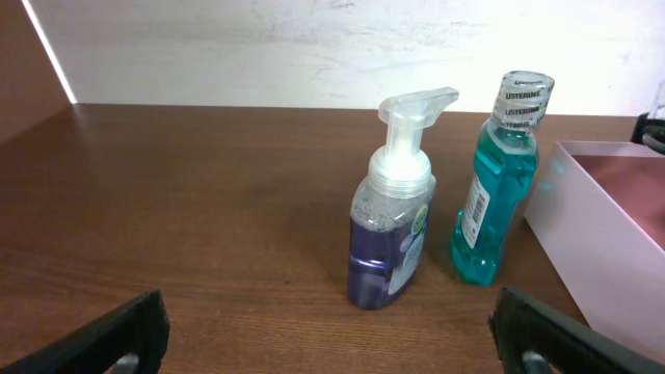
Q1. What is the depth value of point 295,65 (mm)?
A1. 586 millimetres

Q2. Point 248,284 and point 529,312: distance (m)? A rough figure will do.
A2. 0.25 metres

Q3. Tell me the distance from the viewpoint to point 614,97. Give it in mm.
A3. 565 millimetres

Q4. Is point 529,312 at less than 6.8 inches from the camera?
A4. yes

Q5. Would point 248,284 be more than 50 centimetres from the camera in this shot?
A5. no

